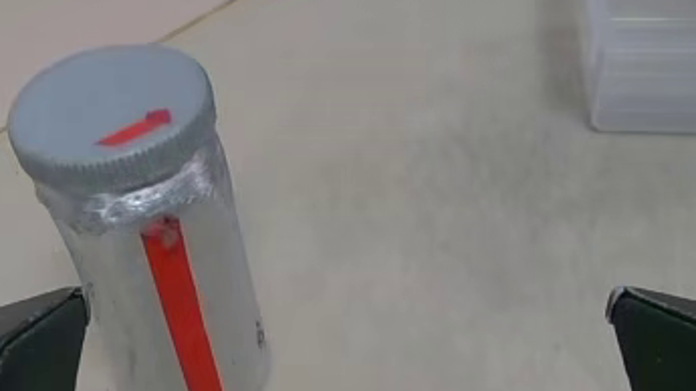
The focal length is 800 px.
### How far away does the jar sit from the point where this was shot?
[1] 2.3 cm [2] 10.1 cm [3] 4.8 cm [4] 21.0 cm
4

### How much jaw opening does the grey lid require?
[1] 8.9 cm [2] 4.8 cm [3] 16.5 cm
2

